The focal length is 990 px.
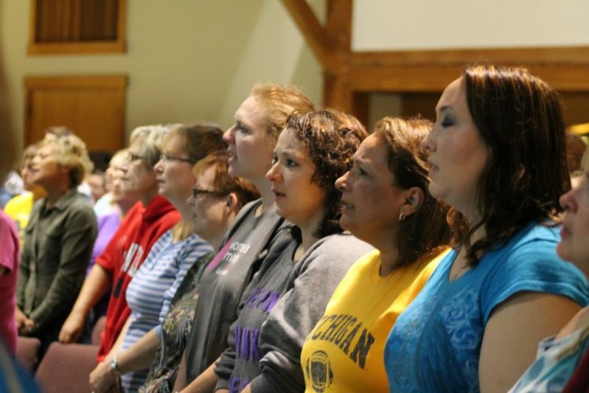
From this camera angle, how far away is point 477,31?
295 inches

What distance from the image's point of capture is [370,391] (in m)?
2.08

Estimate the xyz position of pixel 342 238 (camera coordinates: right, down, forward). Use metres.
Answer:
(0.12, 0.10, 2.46)

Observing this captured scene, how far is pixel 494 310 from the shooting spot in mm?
1693

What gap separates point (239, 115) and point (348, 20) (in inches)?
208

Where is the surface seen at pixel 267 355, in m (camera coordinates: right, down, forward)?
(-0.06, 0.38, 2.37)

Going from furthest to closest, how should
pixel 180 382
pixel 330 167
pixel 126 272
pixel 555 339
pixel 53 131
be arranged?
pixel 53 131, pixel 126 272, pixel 180 382, pixel 330 167, pixel 555 339

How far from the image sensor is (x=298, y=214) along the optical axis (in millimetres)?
2535

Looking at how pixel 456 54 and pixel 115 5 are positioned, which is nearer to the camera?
pixel 456 54

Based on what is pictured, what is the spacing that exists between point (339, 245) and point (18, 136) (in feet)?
5.38

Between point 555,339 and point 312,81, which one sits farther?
point 312,81

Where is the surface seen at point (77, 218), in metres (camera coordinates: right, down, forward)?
(-1.09, 0.11, 4.96)

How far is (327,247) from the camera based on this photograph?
240 centimetres

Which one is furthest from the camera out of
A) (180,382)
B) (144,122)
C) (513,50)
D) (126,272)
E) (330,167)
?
(144,122)

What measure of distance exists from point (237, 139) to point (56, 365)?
200 centimetres

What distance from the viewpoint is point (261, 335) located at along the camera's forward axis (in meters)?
2.41

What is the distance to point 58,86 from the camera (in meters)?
10.4

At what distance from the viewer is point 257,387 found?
7.79ft

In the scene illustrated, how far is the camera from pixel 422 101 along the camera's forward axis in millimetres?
8539

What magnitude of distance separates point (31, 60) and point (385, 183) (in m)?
8.94

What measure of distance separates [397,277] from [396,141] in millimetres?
307

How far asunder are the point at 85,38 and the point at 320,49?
10.9 feet

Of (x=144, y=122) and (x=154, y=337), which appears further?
(x=144, y=122)
